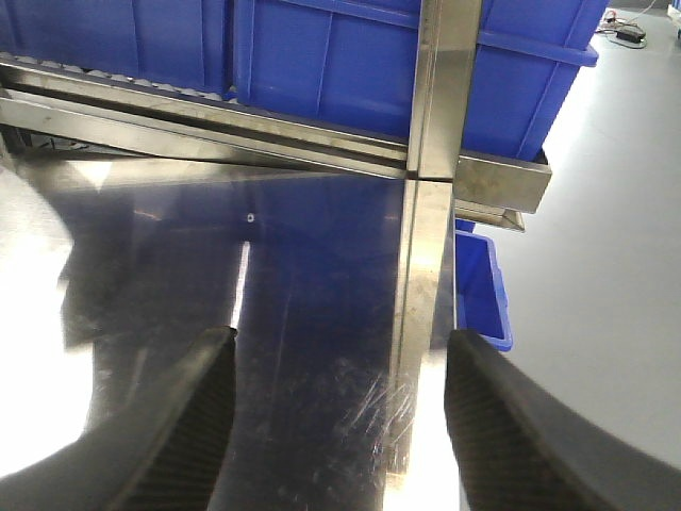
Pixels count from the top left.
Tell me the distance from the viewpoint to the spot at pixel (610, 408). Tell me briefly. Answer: The camera sees the spot at pixel (610, 408) at a depth of 1286mm.
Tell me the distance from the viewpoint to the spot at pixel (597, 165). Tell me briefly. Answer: The camera sees the spot at pixel (597, 165) at a depth of 2211mm.
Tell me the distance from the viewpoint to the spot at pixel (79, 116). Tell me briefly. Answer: The camera sees the spot at pixel (79, 116) at a depth of 710mm.
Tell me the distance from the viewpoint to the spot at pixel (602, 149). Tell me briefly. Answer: The camera sees the spot at pixel (602, 149) at a depth of 2327mm.
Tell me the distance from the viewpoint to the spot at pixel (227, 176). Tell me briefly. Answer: The camera sees the spot at pixel (227, 176) at a depth of 687mm.
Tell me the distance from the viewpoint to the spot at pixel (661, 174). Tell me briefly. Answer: The camera sees the spot at pixel (661, 174) at a depth of 2168mm.
